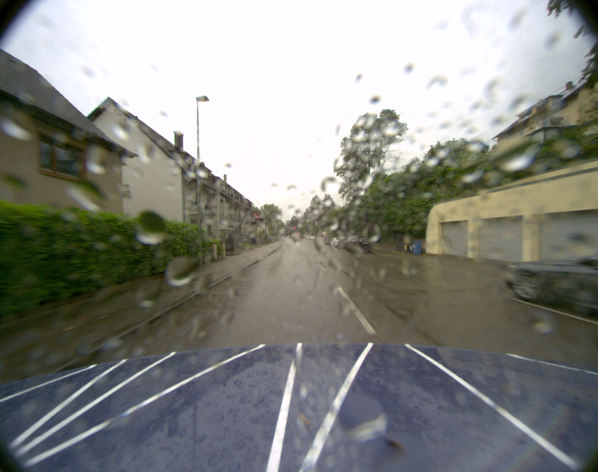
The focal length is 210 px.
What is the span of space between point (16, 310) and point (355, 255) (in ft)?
52.2

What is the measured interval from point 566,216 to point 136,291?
52.1 ft

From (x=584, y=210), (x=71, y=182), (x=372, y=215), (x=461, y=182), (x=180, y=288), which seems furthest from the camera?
(x=372, y=215)

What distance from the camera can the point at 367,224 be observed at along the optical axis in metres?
27.8

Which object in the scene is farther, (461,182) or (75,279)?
(461,182)

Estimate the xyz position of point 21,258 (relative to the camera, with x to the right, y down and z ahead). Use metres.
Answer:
(-5.14, 0.36, 3.87)

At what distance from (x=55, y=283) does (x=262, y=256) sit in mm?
13366

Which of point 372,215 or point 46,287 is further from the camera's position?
point 372,215

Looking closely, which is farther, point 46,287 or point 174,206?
point 174,206

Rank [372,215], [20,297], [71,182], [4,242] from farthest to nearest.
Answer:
[372,215], [71,182], [20,297], [4,242]

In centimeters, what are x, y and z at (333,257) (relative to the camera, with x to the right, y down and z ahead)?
(236, 137, 1510)

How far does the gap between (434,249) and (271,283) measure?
13.6 meters

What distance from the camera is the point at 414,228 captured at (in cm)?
1673

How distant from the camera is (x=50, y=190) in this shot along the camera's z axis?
8320 mm

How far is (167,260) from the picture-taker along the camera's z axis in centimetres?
786

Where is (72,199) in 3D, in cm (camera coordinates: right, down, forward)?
(-987, -167, 909)

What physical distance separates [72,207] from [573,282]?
16.0 metres

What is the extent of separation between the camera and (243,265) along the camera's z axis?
39.0 feet

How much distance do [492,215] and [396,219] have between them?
29.0 ft

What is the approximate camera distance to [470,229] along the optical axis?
1236 centimetres

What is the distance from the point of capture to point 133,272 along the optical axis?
642 centimetres

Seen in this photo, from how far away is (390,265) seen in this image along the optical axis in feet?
37.2

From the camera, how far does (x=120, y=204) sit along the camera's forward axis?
37.7 ft
